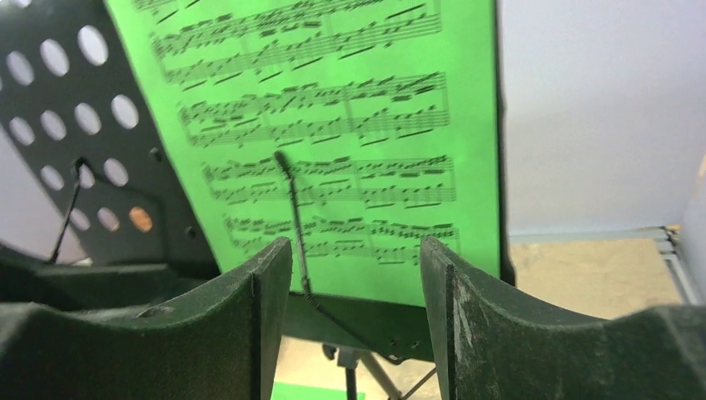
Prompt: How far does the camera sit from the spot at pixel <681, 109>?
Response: 54.9 centimeters

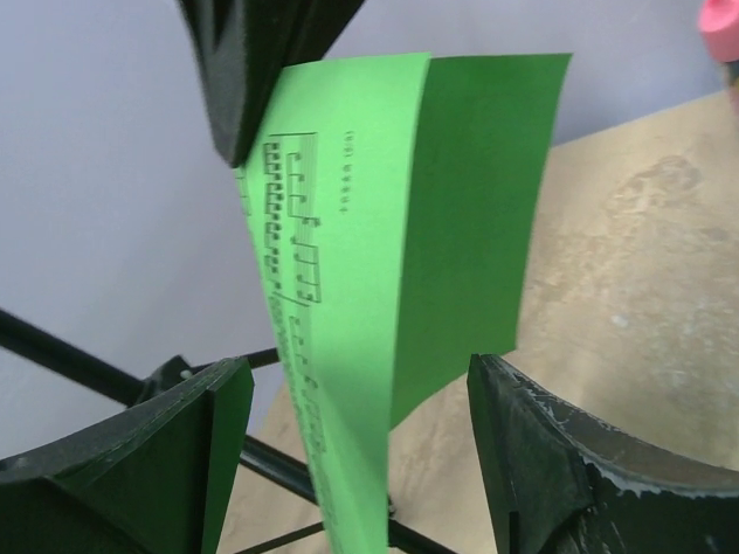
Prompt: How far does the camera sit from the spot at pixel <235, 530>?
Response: 61.6 centimeters

